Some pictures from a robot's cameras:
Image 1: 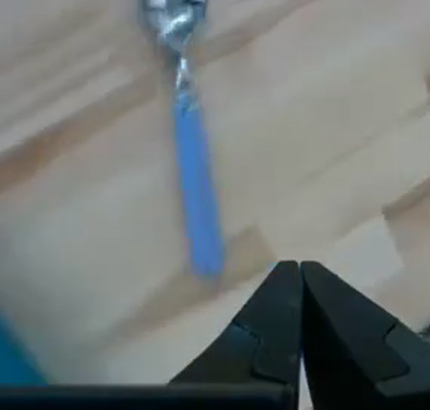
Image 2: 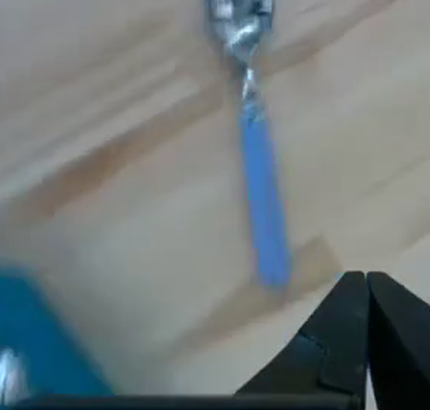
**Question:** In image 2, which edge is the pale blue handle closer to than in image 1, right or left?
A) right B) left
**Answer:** A

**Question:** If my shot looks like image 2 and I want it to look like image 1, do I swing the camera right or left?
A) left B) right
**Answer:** B

